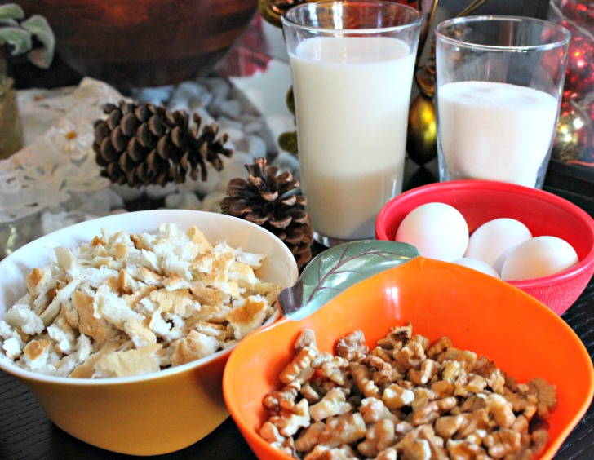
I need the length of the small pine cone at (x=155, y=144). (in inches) It measures roughly 4.3in.
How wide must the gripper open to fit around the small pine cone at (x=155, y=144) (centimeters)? 6.3cm or so.
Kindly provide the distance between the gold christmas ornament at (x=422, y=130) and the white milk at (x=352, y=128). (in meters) They're about 0.105m apart.
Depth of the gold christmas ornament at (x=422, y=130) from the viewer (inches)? The camera is 28.9in from the gold christmas ornament at (x=422, y=130).
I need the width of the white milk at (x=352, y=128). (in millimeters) 76mm wide.
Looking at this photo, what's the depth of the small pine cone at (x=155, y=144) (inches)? Depth: 29.4in.
